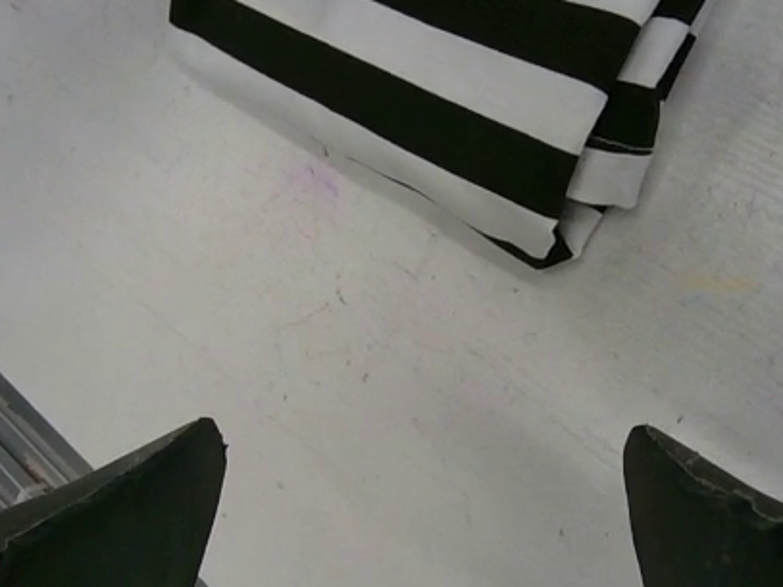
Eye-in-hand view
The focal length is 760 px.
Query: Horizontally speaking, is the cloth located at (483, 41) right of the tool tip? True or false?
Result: true
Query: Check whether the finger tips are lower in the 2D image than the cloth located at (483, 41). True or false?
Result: true
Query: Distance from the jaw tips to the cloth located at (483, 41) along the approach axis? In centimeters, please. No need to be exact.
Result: 14 cm
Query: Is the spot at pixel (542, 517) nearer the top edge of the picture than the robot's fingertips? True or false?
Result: false
